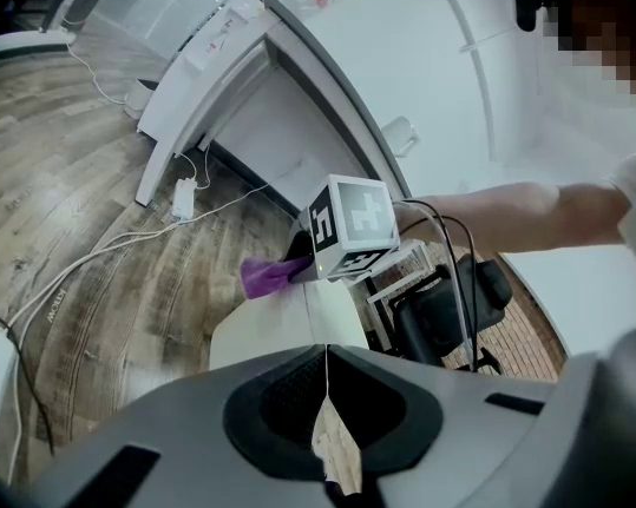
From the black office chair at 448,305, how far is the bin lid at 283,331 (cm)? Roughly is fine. That's roughly 116cm.
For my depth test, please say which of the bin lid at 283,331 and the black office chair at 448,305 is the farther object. the black office chair
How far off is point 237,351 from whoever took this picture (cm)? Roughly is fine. I'd estimate 35cm.
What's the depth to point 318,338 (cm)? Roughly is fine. The depth is 25cm.
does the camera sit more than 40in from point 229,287 No
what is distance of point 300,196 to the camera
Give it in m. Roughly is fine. 1.45m.
